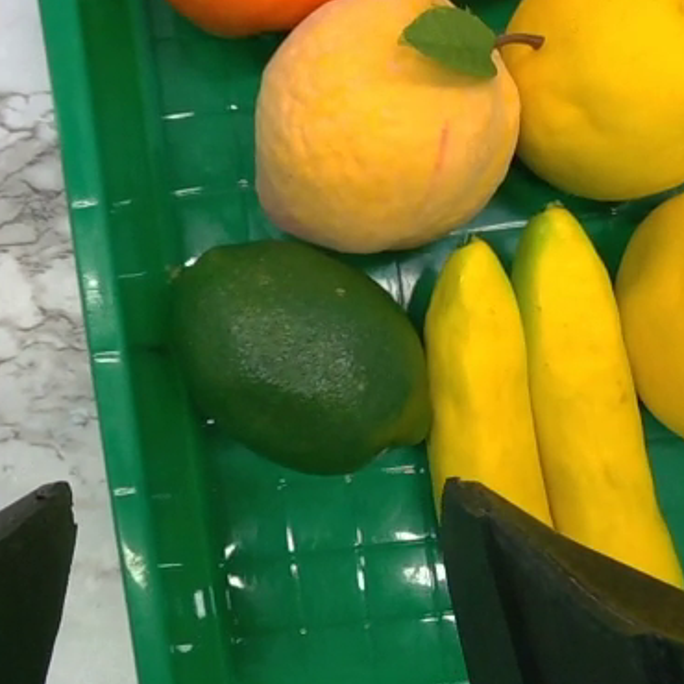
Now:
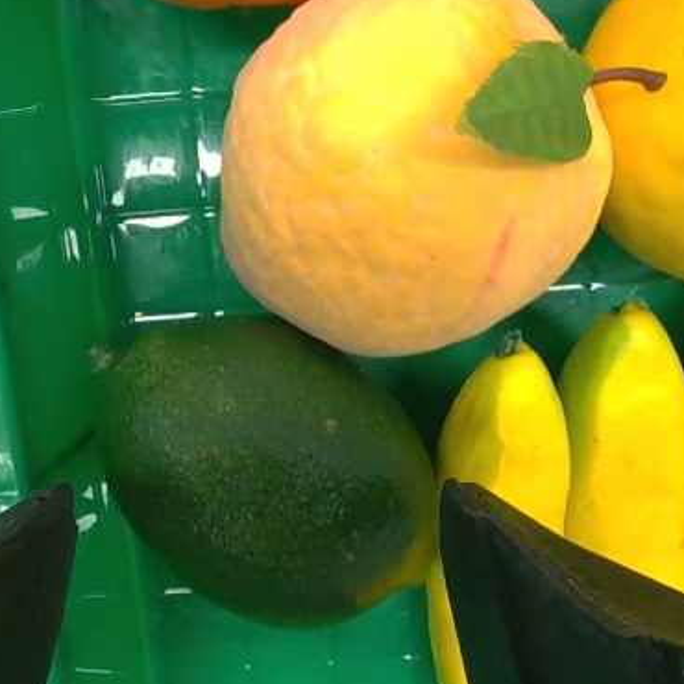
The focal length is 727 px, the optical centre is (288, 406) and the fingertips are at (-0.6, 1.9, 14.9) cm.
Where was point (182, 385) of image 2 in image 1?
[234, 271]
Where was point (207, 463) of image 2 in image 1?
[253, 318]
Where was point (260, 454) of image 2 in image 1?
[290, 311]
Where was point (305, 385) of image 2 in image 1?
[321, 267]
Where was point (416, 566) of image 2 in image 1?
[414, 416]
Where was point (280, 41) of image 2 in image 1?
[290, 39]
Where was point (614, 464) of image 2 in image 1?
[556, 327]
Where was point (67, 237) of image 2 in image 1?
[145, 202]
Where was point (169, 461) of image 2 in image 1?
[226, 321]
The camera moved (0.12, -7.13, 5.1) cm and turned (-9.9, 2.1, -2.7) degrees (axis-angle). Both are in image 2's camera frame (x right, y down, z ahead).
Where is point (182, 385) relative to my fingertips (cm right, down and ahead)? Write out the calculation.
Match in image 1: (234, 271)
Lens distortion: small
With the camera's turn undone = (234, 271) rotated by (9.9, -2.1, 2.7) degrees = (214, 131)
Parallax in y = 131 - 385 = -254 px
Pixels from centre = 131 - 406 = -275 px
Depth = (focal length * move down - pixels from centre * move ahead) / parallax = (727 * (-7.13) - (-275) * 5.1) / (-254) = (-5183.51 - (-1402.5)) / (-254) = -3781.01 / (-254) = 14.9 cm
Right of the camera = (x - centre x) * depth / focal length = (182 - 288) * 14.9 / 727 = -2.2 cm
Down from the camera = (y - centre y) * depth / focal length = (385 - 406) * 14.9 / 727 = -0.4 cm
Offset = (right, down, depth) - fingertips = (-2.2, -0.4, 14.9) - (-0.6, 1.9, 14.9) = (-1.6, -2.3, 0.0) cm
Between the fingers? no
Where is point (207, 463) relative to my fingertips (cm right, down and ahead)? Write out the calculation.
Match in image 1: (253, 318)
Lens distortion: small
With the camera's turn undone = (253, 318) rotated by (9.9, -2.1, 2.7) degrees = (232, 184)
Parallax in y = 184 - 463 = -279 px
Pixels from centre = 184 - 406 = -222 px
Depth = (focal length * move down - pixels from centre * move ahead) / parallax = (727 * (-7.13) - (-222) * 5.1) / (-279) = (-5183.51 - (-1132.2)) / (-279) = -4051.31 / (-279) = 14.5 cm
Right of the camera = (x - centre x) * depth / focal length = (207 - 288) * 14.5 / 727 = -1.6 cm
Down from the camera = (y - centre y) * depth / focal length = (463 - 406) * 14.5 / 727 = 1.1 cm
Offset = (right, down, depth) - fingertips = (-1.6, 1.1, 14.5) - (-0.6, 1.9, 14.9) = (-1.0, -0.8, -0.4) cm
Between the fingers? yes
